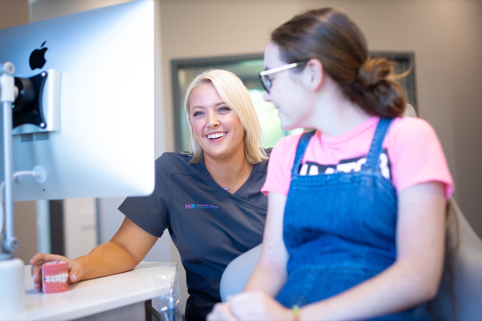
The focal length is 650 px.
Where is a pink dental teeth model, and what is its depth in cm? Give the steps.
Position in the image: (55, 276)
Edge pixels: (52, 292), (58, 261)
Size in the image = sqrt((58 - 52)^2 + (292 - 261)^2) = 32 px
Actual size: about 7.7 cm
Distance = focal length * actual size / size in the image = 650 * 7.7 / 32 = 156.4 cm
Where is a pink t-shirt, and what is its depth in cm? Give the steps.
Position in the image: (352, 151)
Edge pixels: (270, 160), (442, 151)
Size in the image = sqrt((442 - 270)^2 + (160 - 151)^2) = 172 px
Actual size: about 38.0 cm
Distance = focal length * actual size / size in the image = 650 * 38.0 / 172 = 143.6 cm
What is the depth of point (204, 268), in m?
1.997
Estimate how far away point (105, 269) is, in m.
1.740
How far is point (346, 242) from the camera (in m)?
1.430
